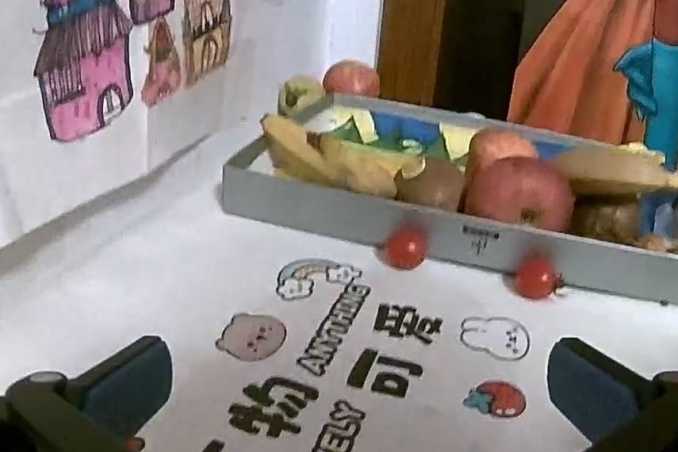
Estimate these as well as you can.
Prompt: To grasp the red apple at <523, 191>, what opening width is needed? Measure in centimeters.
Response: Around 4.4 centimeters, I'd say.

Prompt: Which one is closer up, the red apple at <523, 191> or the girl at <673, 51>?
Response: The red apple is nearer.

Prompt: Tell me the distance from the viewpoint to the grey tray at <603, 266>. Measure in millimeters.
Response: 351 millimeters from the camera.

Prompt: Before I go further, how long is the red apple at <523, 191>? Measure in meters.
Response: I'd say 0.068 meters.

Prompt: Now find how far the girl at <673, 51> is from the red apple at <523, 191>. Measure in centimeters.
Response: It comes to 64.9 centimeters.

